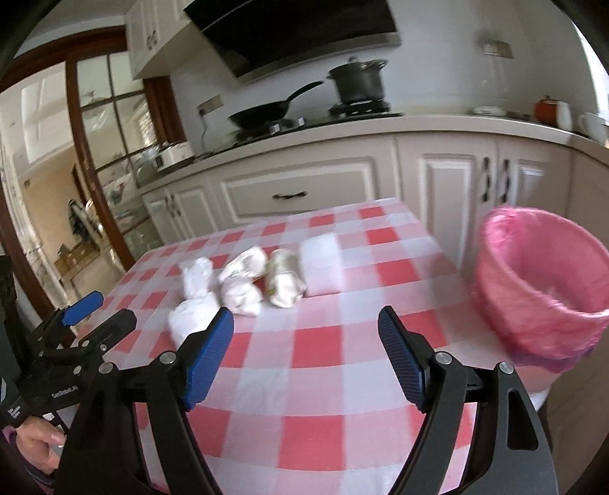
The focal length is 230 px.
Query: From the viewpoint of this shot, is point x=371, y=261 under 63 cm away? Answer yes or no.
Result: Yes.
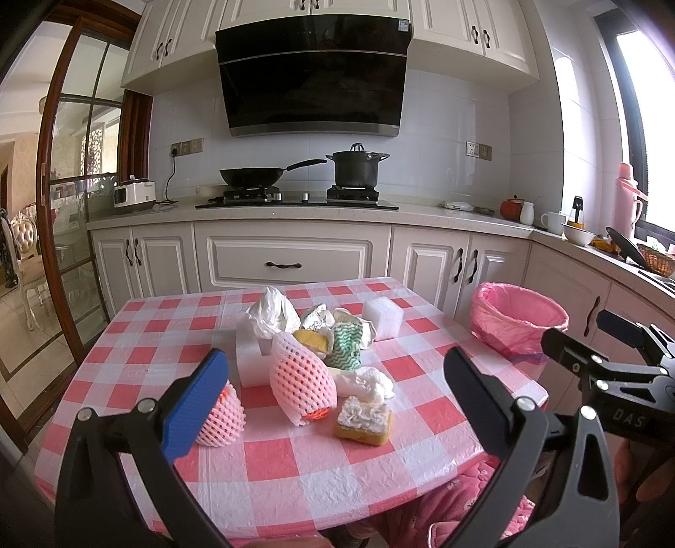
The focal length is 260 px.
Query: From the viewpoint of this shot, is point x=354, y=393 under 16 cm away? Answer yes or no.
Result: No.
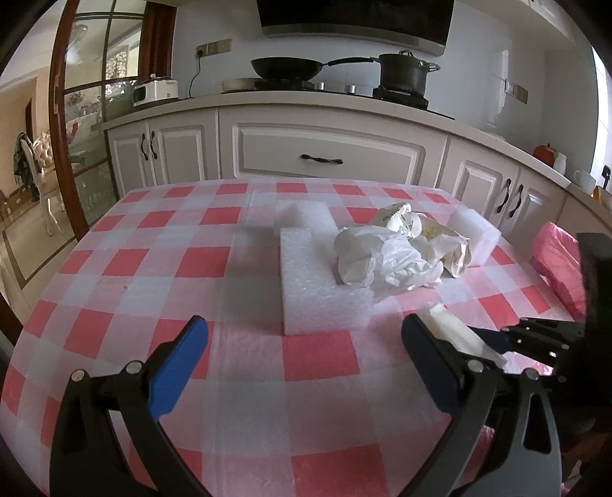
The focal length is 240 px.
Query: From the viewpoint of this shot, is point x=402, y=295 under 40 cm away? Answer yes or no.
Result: Yes.
